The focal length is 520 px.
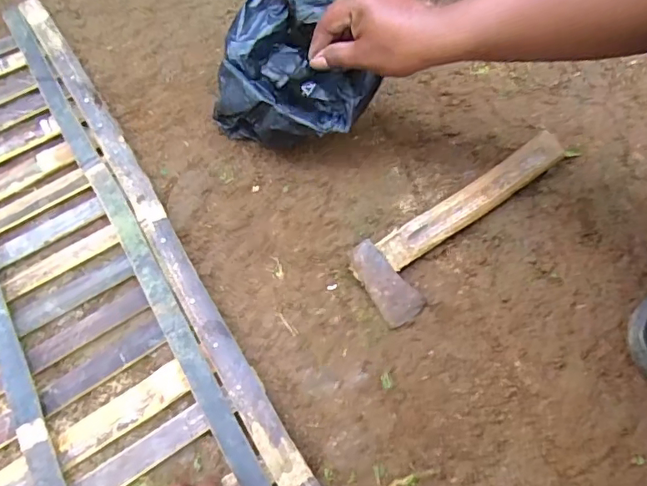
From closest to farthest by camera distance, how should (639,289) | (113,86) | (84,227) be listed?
(639,289), (84,227), (113,86)

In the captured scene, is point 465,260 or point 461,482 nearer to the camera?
point 461,482

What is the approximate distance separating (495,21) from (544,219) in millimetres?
232

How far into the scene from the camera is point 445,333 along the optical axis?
1.731 ft

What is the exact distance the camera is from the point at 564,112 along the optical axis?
620 mm

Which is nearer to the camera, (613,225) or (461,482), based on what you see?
(461,482)

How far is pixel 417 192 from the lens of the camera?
23.02 inches

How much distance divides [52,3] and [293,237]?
54.0 cm

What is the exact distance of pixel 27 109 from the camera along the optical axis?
656 millimetres

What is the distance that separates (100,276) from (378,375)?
1.011 feet

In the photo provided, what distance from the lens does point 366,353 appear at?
0.524 m

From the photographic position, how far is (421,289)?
54.7 cm

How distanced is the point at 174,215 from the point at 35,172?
7.34 inches

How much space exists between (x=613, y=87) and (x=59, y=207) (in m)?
0.686

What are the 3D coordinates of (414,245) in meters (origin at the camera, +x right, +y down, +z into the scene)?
(0.095, 0.002, 0.543)

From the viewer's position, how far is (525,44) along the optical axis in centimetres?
43.2

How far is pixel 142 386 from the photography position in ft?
1.661

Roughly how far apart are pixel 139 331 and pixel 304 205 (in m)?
0.219

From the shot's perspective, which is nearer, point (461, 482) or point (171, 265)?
point (461, 482)

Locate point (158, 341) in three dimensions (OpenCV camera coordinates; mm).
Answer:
(-164, 97, 526)

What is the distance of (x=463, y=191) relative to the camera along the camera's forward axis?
561 millimetres

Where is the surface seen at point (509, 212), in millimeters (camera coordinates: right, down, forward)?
(203, -34, 568)

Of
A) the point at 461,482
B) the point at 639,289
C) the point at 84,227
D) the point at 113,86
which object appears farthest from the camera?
the point at 113,86
